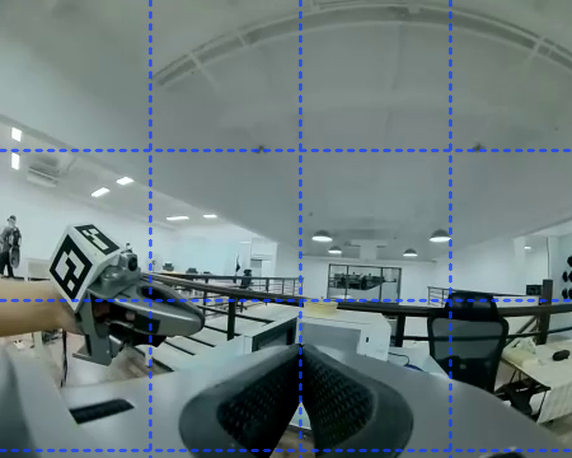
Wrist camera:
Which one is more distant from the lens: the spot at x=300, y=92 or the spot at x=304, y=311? the spot at x=300, y=92
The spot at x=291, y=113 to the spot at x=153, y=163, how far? 2.08 metres
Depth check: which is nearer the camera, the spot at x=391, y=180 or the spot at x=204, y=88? the spot at x=204, y=88
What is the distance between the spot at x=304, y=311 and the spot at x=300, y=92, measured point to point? 2.66 metres
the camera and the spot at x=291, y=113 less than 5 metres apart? yes
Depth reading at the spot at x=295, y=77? 2.14 metres
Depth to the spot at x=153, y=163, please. 2.41 metres
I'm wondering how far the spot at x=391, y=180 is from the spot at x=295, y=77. 2.64 metres
